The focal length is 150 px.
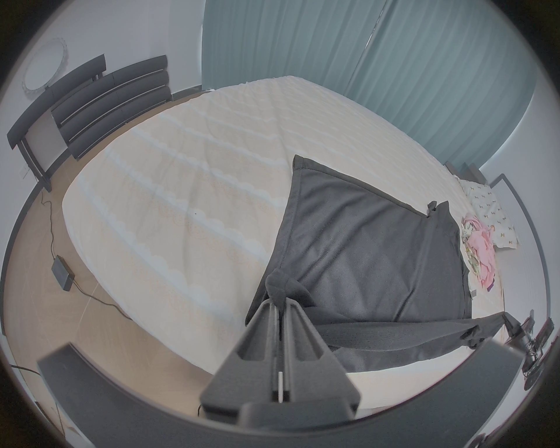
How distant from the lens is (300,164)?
0.259 metres

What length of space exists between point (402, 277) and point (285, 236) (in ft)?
0.661

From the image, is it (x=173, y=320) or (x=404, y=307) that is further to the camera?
(x=404, y=307)

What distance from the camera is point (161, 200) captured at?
17.9 centimetres

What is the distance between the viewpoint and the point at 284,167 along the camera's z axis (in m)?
0.259

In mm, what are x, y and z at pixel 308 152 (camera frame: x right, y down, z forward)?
(63, -153, 305)

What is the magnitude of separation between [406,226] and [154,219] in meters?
0.441

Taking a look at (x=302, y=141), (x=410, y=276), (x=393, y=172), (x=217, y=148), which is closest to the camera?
(x=410, y=276)

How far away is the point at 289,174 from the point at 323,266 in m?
0.159

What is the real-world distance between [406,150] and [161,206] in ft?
3.183

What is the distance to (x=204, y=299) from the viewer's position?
0.138m

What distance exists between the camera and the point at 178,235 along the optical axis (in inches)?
6.42

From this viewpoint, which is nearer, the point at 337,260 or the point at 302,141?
the point at 337,260

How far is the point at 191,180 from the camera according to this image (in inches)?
8.15

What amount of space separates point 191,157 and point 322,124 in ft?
1.301

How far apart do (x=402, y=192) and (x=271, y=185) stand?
1.166 feet

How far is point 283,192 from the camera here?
0.231m

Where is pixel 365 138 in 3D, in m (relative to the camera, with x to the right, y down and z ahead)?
(0.312, -0.308, 0.455)

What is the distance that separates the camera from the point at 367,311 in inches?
6.22

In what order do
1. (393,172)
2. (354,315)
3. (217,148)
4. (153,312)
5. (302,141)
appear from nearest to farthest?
(153,312) → (354,315) → (217,148) → (302,141) → (393,172)

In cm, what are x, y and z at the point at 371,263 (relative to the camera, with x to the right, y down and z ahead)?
(13.5, 5.8, 19.6)

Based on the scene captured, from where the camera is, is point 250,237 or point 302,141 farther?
point 302,141

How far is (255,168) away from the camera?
0.811 feet
